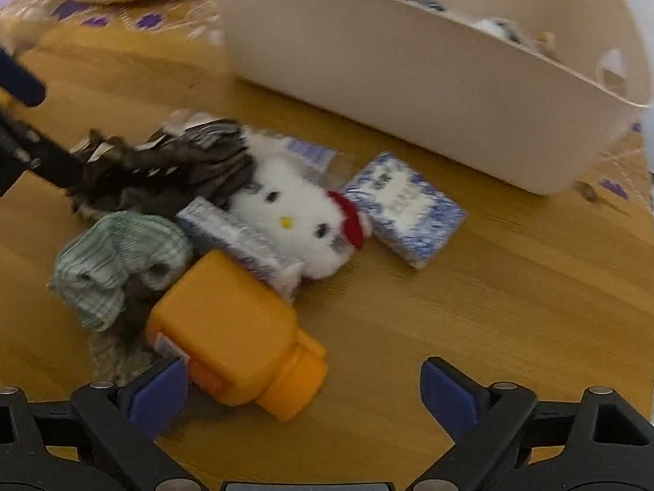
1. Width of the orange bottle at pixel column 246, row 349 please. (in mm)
58 millimeters
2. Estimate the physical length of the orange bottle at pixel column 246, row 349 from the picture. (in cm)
8.6 centimeters
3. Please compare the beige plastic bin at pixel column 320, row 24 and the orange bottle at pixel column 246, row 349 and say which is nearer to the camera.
the orange bottle
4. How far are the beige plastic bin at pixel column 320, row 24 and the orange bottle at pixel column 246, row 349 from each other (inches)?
7.5 inches
